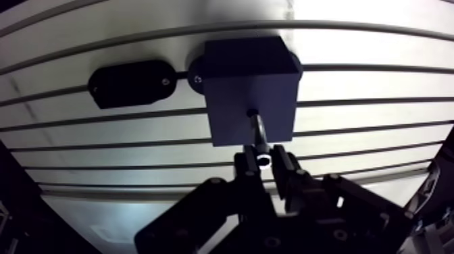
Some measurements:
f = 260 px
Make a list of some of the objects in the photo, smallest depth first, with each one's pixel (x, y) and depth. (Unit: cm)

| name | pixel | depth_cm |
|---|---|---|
| dark blue box | [240, 75] | 19.0 |
| black plastic bracket | [150, 82] | 25.8 |
| black plastic bracket | [194, 76] | 25.9 |

